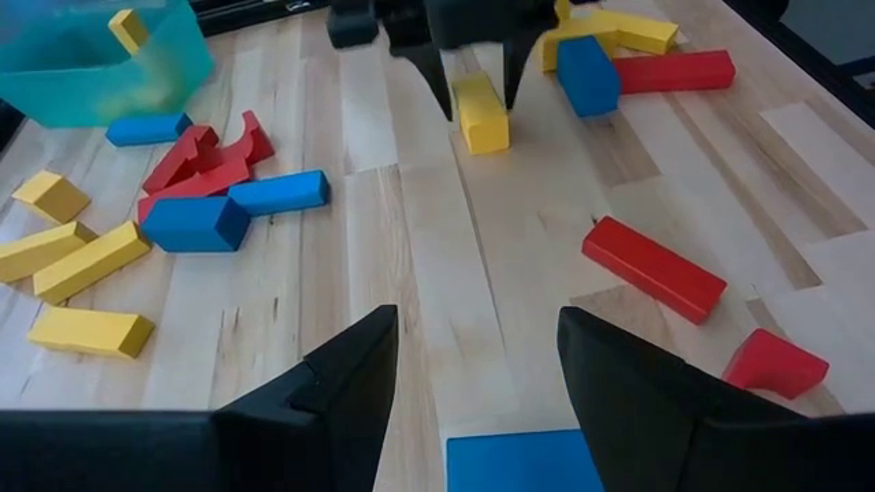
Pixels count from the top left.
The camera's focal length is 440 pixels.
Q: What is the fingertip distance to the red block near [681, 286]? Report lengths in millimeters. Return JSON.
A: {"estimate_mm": 174}
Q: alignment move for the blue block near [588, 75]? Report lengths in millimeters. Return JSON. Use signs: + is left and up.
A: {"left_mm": -97, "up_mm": 65}
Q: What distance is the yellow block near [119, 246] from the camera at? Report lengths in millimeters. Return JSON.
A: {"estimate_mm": 322}
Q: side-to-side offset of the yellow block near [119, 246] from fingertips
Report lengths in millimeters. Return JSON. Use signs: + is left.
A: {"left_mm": 248}
